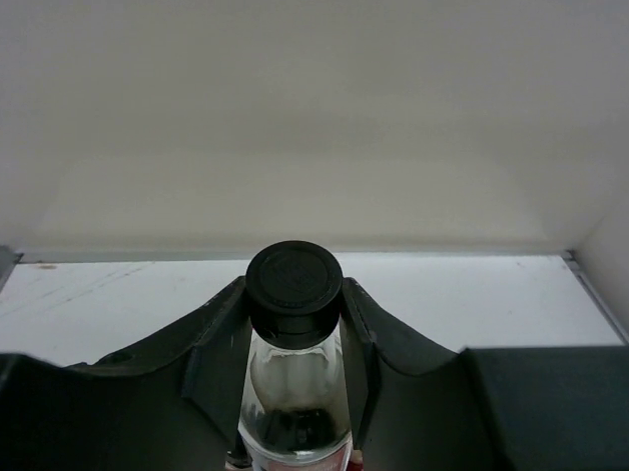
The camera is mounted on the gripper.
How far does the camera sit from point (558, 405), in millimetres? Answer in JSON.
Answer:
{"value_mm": 31}
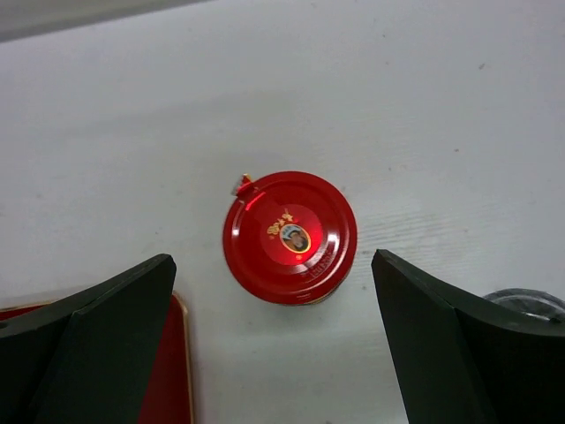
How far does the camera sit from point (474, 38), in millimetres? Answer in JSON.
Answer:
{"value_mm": 333}
